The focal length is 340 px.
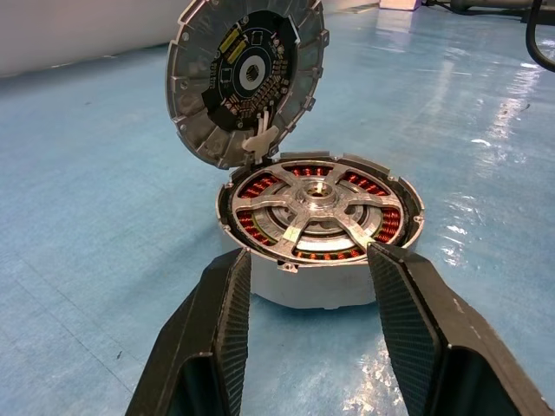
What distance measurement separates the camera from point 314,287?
0.408 feet

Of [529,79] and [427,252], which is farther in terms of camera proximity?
[529,79]

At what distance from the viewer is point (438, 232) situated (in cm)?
18.5

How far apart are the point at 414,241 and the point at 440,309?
0.233 ft

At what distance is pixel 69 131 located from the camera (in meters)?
0.28

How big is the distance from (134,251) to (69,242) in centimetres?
3.7

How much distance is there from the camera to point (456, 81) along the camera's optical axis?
0.40m

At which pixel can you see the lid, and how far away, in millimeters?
(247, 74), 150 millimeters

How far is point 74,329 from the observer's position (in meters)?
0.14

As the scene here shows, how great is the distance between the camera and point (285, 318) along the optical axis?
142mm

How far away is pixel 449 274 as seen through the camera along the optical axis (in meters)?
0.16

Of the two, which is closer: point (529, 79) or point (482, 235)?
point (482, 235)

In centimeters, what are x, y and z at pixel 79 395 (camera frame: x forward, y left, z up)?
(11.6, 6.7, -6.4)

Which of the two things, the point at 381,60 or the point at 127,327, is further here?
the point at 381,60

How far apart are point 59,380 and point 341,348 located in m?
0.10

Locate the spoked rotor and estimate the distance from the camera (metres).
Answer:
(345, 220), 0.146 metres

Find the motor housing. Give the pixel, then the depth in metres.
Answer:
(322, 293), 0.126 metres

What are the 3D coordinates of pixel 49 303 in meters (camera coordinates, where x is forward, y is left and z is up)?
(0.145, 0.097, -0.040)

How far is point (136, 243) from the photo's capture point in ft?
0.57

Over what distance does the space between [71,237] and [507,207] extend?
0.25 meters
